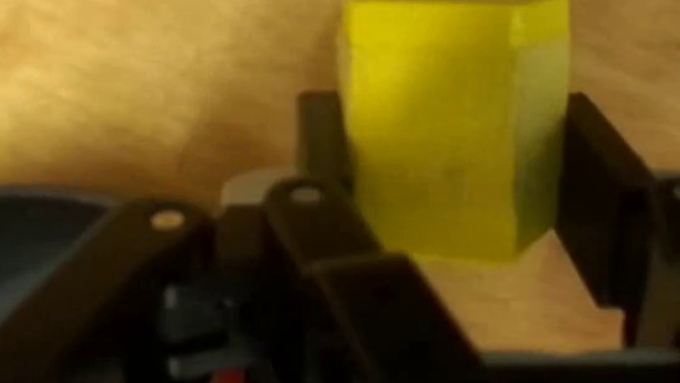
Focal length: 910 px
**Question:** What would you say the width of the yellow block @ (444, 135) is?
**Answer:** My estimate is 3.7 cm.

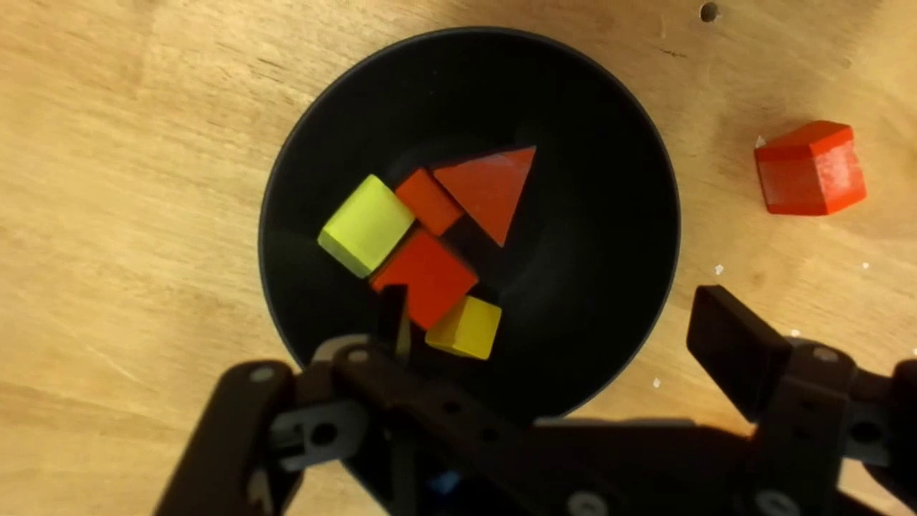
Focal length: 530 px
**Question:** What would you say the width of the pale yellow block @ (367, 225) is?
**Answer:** My estimate is 4.0 cm.

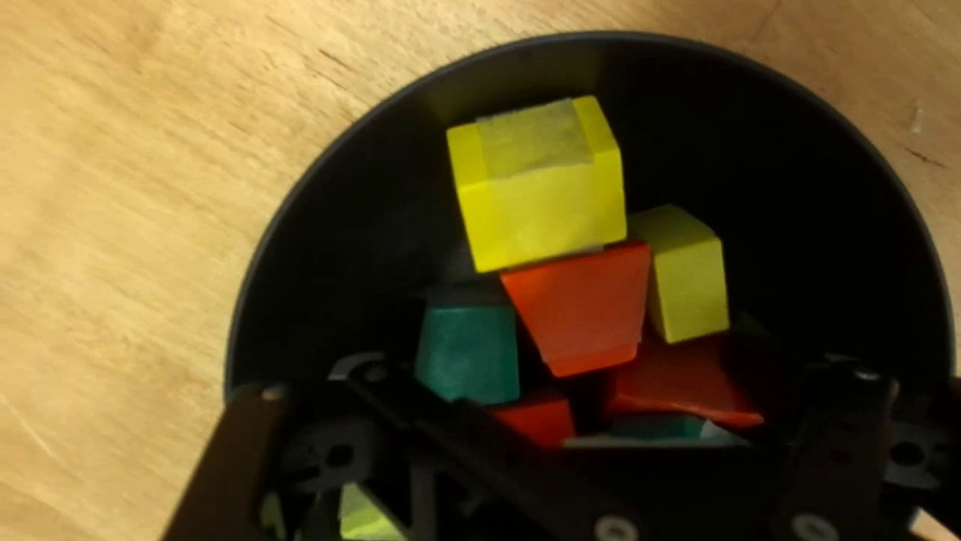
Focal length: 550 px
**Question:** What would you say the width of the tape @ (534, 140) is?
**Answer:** My estimate is 2.4 cm.

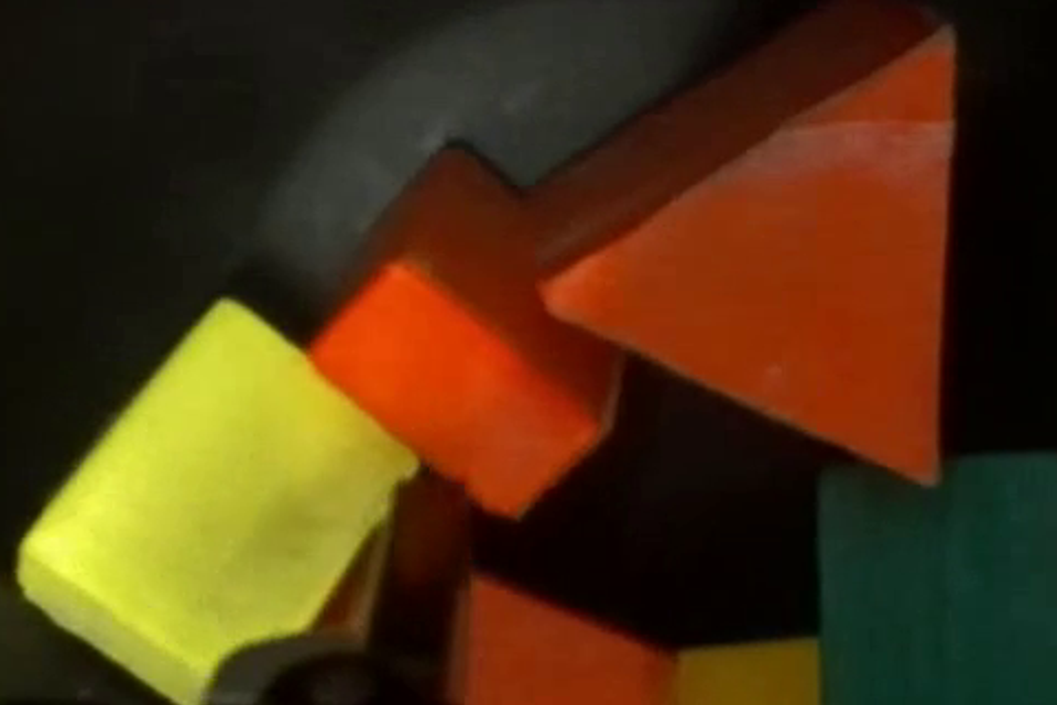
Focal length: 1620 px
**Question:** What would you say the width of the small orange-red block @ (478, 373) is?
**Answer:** My estimate is 2.9 cm.

